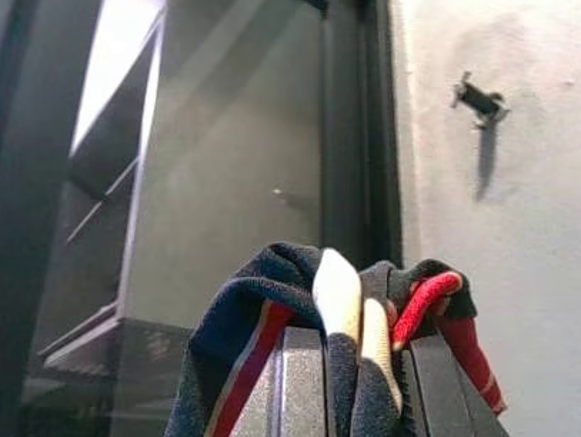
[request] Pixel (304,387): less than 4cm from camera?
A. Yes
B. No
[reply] B.
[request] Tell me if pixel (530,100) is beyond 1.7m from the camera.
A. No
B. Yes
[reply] A.
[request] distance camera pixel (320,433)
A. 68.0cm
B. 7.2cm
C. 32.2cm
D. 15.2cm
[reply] B.
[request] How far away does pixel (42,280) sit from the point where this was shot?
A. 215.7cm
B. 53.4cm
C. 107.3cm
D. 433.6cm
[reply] B.
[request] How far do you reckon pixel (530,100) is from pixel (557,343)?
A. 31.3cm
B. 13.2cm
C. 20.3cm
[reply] A.
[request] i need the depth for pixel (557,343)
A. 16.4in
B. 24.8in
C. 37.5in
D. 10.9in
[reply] B.
